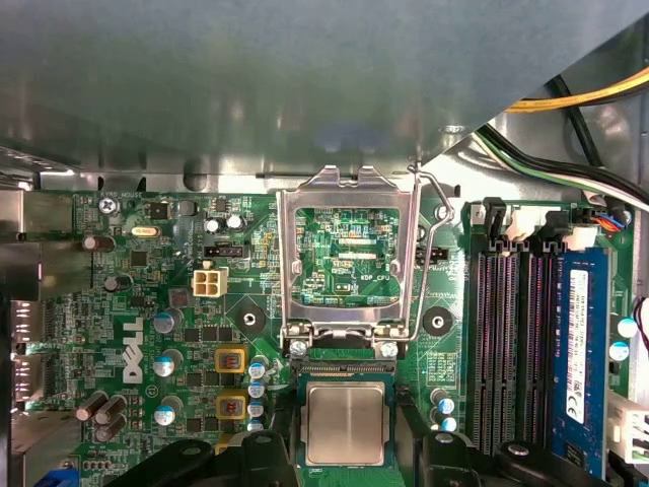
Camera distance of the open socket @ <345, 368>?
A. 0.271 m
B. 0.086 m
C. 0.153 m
C

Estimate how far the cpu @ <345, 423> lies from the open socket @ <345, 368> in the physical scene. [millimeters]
20 mm

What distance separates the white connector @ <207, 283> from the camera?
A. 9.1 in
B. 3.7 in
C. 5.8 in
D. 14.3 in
C

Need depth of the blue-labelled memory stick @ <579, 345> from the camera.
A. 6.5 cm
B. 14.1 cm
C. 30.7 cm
B

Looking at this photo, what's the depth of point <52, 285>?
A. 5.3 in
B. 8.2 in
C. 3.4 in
A

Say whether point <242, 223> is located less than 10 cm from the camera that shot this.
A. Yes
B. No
B

